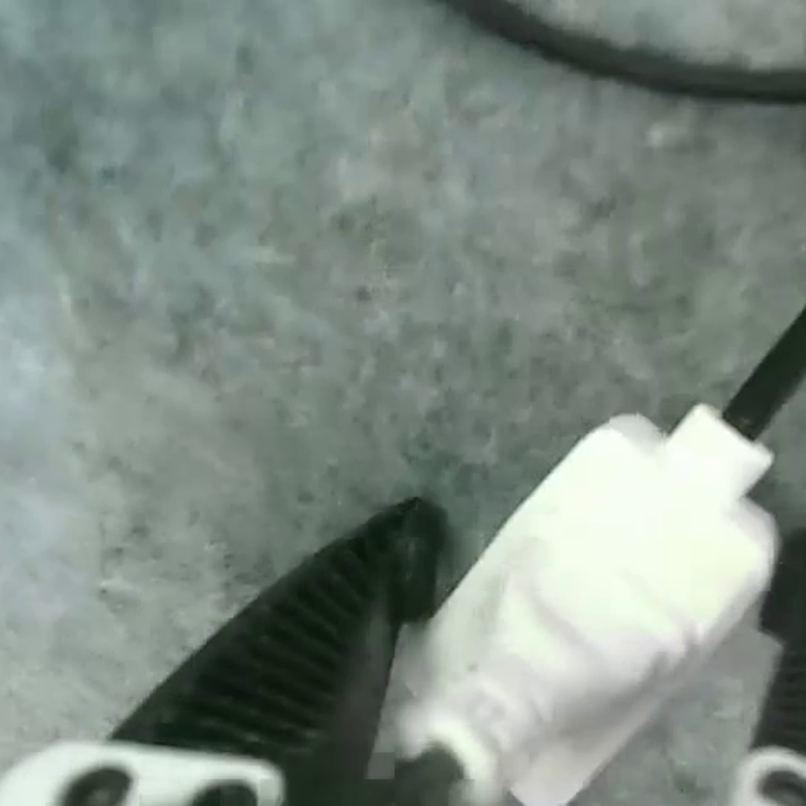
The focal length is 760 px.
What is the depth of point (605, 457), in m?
0.099
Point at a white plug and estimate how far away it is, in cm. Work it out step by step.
Pixel: (622, 571)
Endpoints: (504, 529), (675, 686)
Apparent span = √((675 − 504)² + (686 − 529)²) = 232 px
True span ≈ 2.9 cm
Depth = focal length × true span ÷ apparent span = 760 × 2.9 ÷ 232 = 9.5 cm
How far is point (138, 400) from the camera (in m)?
0.114
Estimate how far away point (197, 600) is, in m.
0.129
